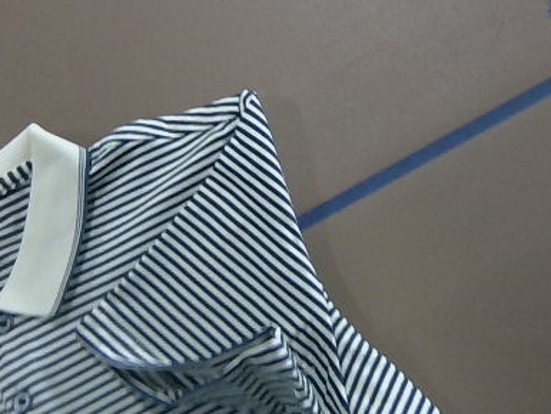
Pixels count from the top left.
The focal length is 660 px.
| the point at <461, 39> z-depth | 41.5 cm |
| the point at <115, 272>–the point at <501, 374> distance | 24.1 cm |
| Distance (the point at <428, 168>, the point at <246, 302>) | 13.7 cm |
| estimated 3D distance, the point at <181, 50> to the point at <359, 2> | 12.7 cm |
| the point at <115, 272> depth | 42.8 cm |
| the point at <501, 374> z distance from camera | 36.7 cm |
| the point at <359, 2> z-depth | 43.8 cm |
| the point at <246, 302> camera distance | 40.1 cm |
